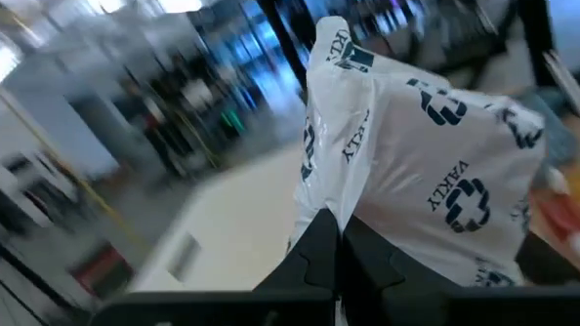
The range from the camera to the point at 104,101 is 422.3 cm.
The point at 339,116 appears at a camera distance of 11.1 cm.
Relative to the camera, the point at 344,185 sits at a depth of 10.4 cm.
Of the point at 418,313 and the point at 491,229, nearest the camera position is the point at 418,313.
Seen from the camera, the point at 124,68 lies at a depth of 412.8 cm.
